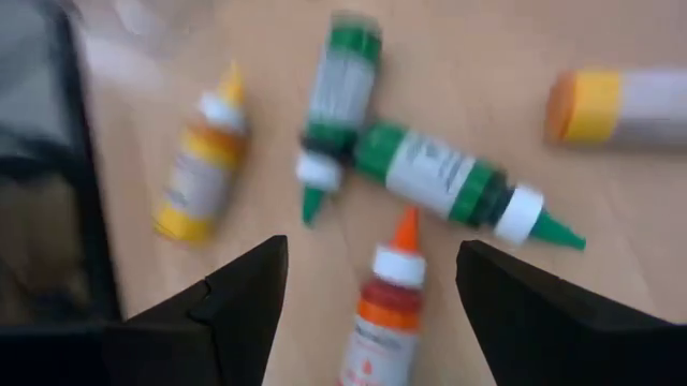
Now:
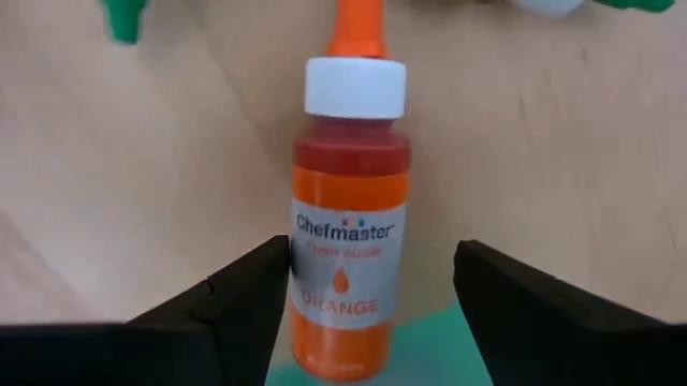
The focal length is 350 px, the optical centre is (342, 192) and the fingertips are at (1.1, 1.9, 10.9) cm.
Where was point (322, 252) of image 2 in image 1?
[362, 346]
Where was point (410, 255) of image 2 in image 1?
[420, 369]
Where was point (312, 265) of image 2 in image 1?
[356, 354]
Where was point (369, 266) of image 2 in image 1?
[386, 363]
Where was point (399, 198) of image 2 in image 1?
[412, 326]
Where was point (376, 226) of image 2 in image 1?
[394, 339]
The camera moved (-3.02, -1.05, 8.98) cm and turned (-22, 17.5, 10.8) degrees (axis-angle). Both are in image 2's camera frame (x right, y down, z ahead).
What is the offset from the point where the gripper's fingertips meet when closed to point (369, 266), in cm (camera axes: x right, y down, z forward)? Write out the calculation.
Same point in image 1: (386, 363)
Lens distortion: small
Corrected for the turn = (386, 363) rotated by (22, -17.5, -10.8) degrees = (295, 216)
Disparity in x = 295 - 369 = -74 px
Pixels from centre = 295 - 342 = -47 px
Depth = (focal length * move right - pixels from centre * move ahead) / disparity = (350 * (-3.02) - (-47) * 8.98) / (-74) = (-1057 - (-422.06)) / (-74) = -634.94 / (-74) = 8.6 cm
Right of the camera = (x - centre x) * depth / focal length = (369 - 342) * 8.6 / 350 = 0.7 cm
Down from the camera = (y - centre y) * depth / focal length = (266 - 192) * 8.6 / 350 = 1.8 cm
Offset = (right, down, depth) - fingertips = (0.7, 1.8, 8.6) - (1.1, 1.9, 10.9) = (-0.4, -0.1, -2.3) cm
Is that point where the fingertips would close? yes
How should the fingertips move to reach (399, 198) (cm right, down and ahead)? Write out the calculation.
Same point in image 1: (412, 326)
Lens distortion: small
Corrected for the turn = (412, 326) rotated by (22, -17.5, -10.8) degrees = (312, 180)
Disparity in x = 312 - 399 = -87 px
Pixels from centre = 312 - 342 = -30 px
Depth = (focal length * move right - pixels from centre * move ahead) / disparity = (350 * (-3.02) - (-30) * 8.98) / (-87) = (-1057 - (-269.4)) / (-87) = -787.6 / (-87) = 9.1 cm
Right of the camera = (x - centre x) * depth / focal length = (399 - 342) * 9.1 / 350 = 1.5 cm
Down from the camera = (y - centre y) * depth / focal length = (198 - 192) * 9.1 / 350 = 0.2 cm
Offset = (right, down, depth) - fingertips = (1.5, 0.2, 9.1) - (1.1, 1.9, 10.9) = (0.4, -1.7, -1.8) cm
Is that point where the fingertips would close? no
